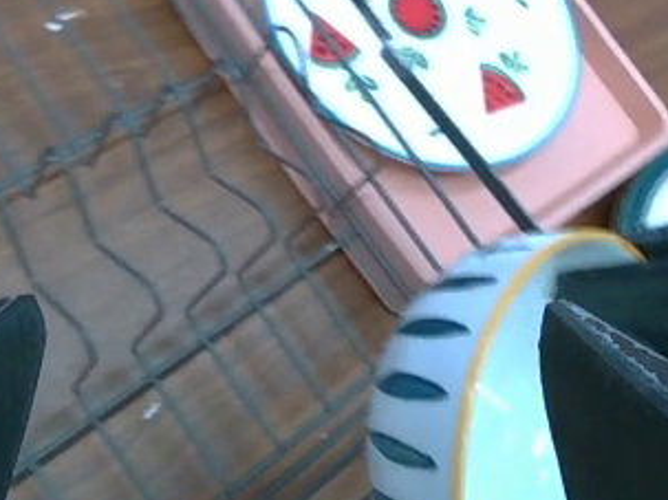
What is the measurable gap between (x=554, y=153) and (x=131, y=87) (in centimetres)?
25.3

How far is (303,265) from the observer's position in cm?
45.3

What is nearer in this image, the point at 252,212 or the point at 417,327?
the point at 417,327

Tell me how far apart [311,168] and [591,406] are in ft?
1.12

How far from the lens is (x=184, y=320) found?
16.60 inches

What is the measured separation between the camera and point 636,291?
0.799ft

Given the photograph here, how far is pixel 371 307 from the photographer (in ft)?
1.52

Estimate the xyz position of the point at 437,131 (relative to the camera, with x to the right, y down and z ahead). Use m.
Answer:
(0.058, -0.067, 0.478)

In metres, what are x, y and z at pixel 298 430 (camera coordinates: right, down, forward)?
(-0.017, 0.087, 0.426)

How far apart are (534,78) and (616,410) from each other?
438 millimetres

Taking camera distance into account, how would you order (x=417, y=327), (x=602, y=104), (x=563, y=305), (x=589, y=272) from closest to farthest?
(x=563, y=305) → (x=417, y=327) → (x=589, y=272) → (x=602, y=104)

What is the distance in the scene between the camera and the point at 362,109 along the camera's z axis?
464 mm

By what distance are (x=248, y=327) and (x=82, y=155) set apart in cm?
11.9

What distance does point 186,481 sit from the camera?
40.0cm

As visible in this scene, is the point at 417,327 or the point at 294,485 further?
the point at 294,485

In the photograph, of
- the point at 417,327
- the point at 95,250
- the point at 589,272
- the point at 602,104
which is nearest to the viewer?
the point at 417,327

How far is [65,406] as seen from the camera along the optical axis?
1.277ft

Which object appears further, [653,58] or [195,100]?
[653,58]

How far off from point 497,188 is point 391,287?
0.10 metres

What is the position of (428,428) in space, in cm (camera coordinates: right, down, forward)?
(2.2, 4.1, 20.4)

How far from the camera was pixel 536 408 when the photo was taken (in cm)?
27.7

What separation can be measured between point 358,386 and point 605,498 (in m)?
0.34

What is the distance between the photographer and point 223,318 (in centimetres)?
42.9
